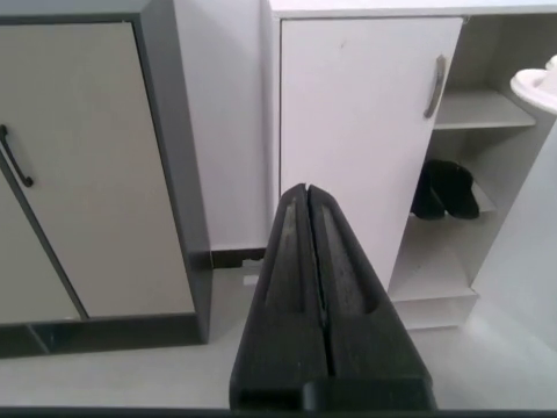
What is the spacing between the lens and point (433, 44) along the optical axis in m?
0.506

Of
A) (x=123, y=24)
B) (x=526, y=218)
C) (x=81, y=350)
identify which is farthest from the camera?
(x=81, y=350)

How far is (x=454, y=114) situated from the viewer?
68.0 centimetres

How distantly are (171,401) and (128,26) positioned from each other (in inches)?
29.65

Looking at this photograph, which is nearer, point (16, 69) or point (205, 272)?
point (16, 69)

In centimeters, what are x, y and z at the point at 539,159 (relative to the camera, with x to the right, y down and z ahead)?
(45.5, -8.6, 67.1)

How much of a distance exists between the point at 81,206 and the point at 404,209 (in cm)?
55.6

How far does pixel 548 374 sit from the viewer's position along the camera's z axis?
910 millimetres

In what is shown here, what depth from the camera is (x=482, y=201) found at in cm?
83.0

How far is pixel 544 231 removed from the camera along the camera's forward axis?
70.6 cm

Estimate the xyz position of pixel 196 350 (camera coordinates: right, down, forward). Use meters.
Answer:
(-0.203, 0.347, 0.932)

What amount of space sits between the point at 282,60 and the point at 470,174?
1.823 feet

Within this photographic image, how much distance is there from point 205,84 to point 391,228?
471mm

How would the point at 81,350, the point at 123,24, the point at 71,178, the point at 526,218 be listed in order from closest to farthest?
the point at 123,24
the point at 71,178
the point at 526,218
the point at 81,350

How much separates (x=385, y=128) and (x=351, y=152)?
0.063 meters

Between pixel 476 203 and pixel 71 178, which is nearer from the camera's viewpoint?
pixel 71 178

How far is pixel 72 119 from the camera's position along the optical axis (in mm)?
525

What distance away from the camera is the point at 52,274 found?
0.723 meters

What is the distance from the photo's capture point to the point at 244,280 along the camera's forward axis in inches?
42.46

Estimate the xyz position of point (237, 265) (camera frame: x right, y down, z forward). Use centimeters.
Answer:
(-12.4, 16.5, 111.6)

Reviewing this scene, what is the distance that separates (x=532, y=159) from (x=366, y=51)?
411 millimetres

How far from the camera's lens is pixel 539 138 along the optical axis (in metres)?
0.674
